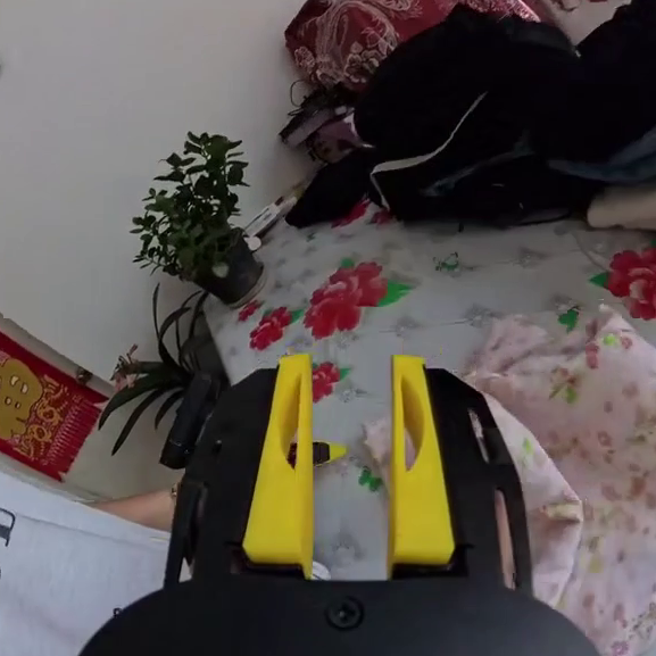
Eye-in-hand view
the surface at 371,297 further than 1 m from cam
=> no
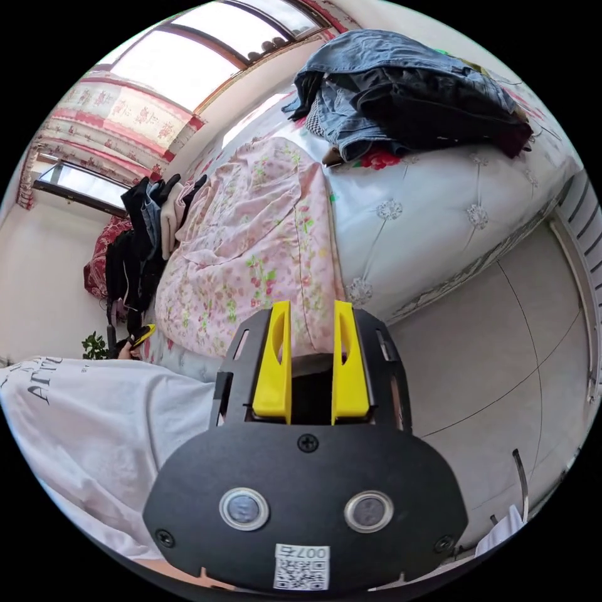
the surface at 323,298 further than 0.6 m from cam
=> no
